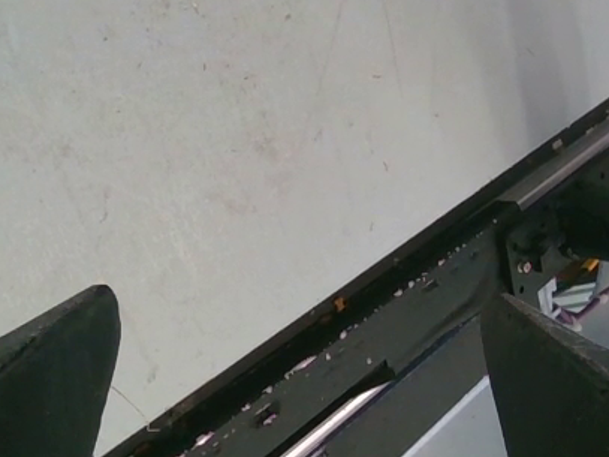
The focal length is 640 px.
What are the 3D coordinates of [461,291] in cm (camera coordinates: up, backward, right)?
(-4.8, -49.1, 12.0)

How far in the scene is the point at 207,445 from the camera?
0.36 meters

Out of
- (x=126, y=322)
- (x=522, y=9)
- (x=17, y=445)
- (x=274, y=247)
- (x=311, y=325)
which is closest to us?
(x=17, y=445)

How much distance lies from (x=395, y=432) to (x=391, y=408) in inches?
0.82

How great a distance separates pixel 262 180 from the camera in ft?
1.19

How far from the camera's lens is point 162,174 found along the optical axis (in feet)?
1.06

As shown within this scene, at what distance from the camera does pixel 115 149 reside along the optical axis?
0.31 meters

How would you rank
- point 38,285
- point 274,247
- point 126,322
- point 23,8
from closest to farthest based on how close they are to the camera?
point 23,8 < point 38,285 < point 126,322 < point 274,247

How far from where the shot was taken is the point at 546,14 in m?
0.51

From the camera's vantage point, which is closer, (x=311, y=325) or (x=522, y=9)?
(x=311, y=325)

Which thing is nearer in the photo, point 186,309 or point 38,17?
point 38,17

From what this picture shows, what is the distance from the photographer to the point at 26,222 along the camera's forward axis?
0.941 feet

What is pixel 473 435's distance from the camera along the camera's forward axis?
1.733 feet

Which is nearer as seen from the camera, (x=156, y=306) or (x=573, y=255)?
(x=156, y=306)

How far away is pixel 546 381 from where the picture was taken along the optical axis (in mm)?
109

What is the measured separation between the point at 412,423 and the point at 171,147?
0.28 meters

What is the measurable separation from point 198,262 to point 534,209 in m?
0.31

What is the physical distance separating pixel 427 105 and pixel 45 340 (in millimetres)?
370

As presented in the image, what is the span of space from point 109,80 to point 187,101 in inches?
1.64

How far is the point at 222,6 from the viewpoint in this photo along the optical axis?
1.087 feet

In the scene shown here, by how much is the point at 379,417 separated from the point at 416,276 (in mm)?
102

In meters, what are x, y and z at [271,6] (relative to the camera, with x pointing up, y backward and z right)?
(0.121, -0.351, -0.018)

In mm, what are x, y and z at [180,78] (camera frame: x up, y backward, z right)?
(75, -323, -62)
